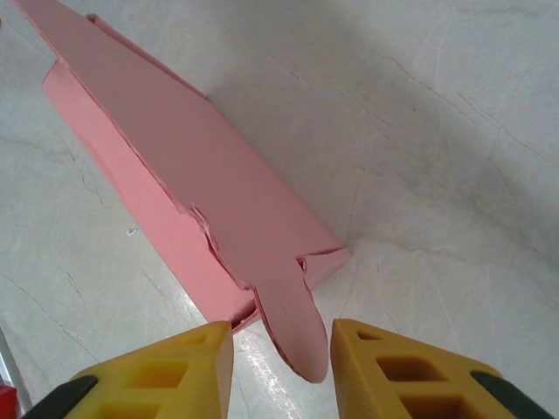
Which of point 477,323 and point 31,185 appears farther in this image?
point 31,185

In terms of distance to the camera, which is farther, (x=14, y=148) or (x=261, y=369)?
(x=14, y=148)

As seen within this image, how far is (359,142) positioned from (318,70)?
57 mm

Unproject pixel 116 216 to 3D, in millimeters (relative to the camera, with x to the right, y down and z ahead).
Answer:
(-125, 4, 269)

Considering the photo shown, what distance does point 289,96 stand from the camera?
0.754 feet

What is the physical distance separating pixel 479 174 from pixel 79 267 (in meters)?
0.295

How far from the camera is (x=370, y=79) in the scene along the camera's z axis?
213mm

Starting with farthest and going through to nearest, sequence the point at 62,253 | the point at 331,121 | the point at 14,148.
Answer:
the point at 14,148 > the point at 62,253 > the point at 331,121

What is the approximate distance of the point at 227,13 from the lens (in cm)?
25.1

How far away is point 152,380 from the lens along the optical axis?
0.237 ft

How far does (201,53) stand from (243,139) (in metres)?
0.080

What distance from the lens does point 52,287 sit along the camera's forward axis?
28.5cm

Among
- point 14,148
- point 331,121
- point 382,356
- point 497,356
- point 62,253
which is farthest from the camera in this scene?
point 14,148

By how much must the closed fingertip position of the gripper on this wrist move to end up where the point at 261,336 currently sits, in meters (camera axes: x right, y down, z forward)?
(-0.010, 0.047, 0.130)

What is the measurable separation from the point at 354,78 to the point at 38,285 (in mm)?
302

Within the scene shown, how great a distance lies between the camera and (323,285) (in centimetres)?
21.2

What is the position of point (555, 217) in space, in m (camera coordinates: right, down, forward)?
(0.145, 0.004, 0.175)

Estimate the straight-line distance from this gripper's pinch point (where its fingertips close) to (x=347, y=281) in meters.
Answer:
0.122

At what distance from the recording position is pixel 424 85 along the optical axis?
0.663 ft

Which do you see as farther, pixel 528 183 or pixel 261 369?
pixel 261 369

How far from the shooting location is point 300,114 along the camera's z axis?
226mm

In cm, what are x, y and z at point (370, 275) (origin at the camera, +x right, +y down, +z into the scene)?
(5.7, 3.8, 20.3)

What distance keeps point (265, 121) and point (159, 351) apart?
0.185 m

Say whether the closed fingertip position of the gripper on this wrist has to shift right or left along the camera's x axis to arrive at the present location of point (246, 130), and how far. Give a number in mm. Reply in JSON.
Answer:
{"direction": "left", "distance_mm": 21}

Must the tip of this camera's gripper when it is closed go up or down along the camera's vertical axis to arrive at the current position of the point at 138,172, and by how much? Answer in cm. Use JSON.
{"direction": "up", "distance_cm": 5.0}

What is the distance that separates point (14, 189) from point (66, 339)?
146 millimetres

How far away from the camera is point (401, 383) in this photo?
0.197 ft
